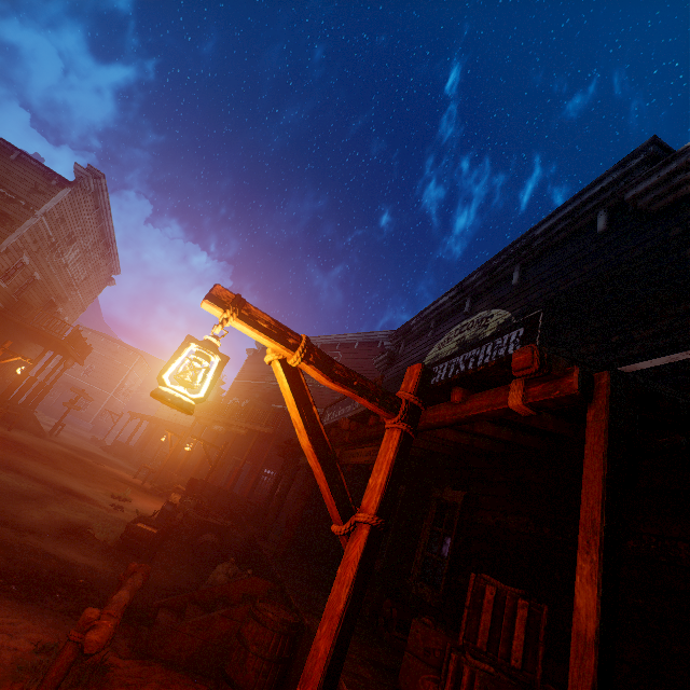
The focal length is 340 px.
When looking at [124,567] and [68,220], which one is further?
[68,220]

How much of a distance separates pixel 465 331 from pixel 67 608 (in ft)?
28.6

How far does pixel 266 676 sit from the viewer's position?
12.3ft

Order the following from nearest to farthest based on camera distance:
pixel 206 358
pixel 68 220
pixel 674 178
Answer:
1. pixel 206 358
2. pixel 674 178
3. pixel 68 220

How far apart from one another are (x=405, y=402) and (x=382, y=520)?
0.77 m

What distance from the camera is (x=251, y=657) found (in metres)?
3.79

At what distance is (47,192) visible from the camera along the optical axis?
54.3 ft

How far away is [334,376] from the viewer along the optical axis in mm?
2244

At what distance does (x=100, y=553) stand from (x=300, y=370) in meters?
7.39

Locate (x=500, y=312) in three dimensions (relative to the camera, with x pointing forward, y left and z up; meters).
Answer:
(7.65, -3.45, 0.73)

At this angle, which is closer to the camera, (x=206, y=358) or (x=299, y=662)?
(x=206, y=358)

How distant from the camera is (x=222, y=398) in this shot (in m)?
31.9

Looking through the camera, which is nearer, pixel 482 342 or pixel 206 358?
pixel 206 358

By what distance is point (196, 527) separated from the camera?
9.91 meters

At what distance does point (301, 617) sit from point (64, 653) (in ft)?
9.11

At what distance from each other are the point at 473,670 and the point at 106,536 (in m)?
7.96

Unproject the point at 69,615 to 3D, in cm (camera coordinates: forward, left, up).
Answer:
(433, 346, -339)

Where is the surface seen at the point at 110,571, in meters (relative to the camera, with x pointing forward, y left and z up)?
(6.10, 4.15, -4.01)

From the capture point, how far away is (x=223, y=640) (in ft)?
14.4

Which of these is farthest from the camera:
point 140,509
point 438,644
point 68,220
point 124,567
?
point 68,220

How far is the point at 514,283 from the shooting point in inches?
299

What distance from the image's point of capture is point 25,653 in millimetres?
3391

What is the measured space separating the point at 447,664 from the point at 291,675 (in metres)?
2.11
